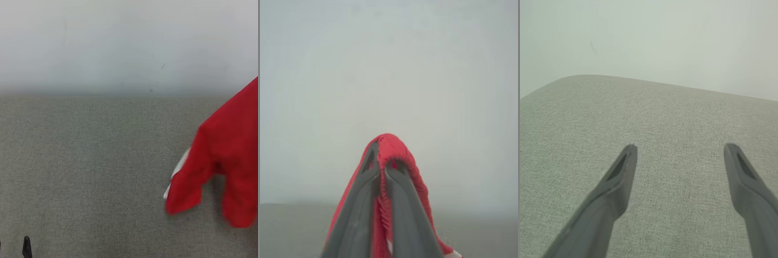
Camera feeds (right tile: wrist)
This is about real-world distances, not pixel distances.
The direct distance between the point at 714,76 and the point at 666,192 works out to 493 mm.
The point at 666,131 has a depth from the camera of 308 mm.
The front-to-back separation from the point at 559,198 back to the point at 583,141 is 71 mm.
The actual distance between the point at 760,239 and the point at 666,131 is close to 249 mm.
Of the point at 666,192 and the point at 714,76, the one with the larger depth is the point at 714,76.
Of the point at 760,239 and the point at 662,39, the more remote from the camera is the point at 662,39.
The point at 583,141 and the point at 662,39 are 437 mm apart.
